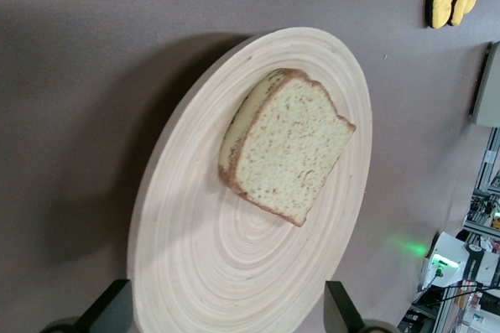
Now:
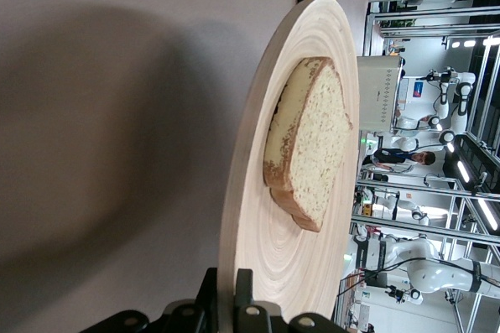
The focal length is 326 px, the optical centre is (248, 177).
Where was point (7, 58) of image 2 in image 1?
[182, 43]
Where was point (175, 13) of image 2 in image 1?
[298, 5]
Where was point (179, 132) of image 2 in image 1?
hidden
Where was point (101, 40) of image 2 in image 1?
[239, 30]
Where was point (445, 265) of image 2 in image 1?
out of view
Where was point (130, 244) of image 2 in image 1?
hidden
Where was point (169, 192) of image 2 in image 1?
hidden
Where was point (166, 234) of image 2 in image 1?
hidden
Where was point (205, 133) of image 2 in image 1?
hidden
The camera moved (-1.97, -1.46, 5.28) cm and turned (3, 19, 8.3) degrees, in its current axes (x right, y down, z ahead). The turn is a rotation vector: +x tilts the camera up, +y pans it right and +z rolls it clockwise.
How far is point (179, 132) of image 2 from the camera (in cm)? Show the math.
In image 1: hidden, so can't triangulate
Depth: about 25.7 cm
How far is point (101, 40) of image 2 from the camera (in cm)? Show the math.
In image 1: (239, 30)
Lens distortion: small
Without the rotation = (239, 30) rotated by (-3, -19, -8.3) degrees = (106, 51)
Shift in y = 51 - 40 = 11 px
Pixels from centre = 51 - 177 = -126 px
Depth = (focal length * move down - pixels from centre * move ahead) / shift = (326 * (-1.46) - (-126) * 5.28) / 11 = (-475.96 - (-665.28)) / 11 = 189.32 / 11 = 17.2 cm
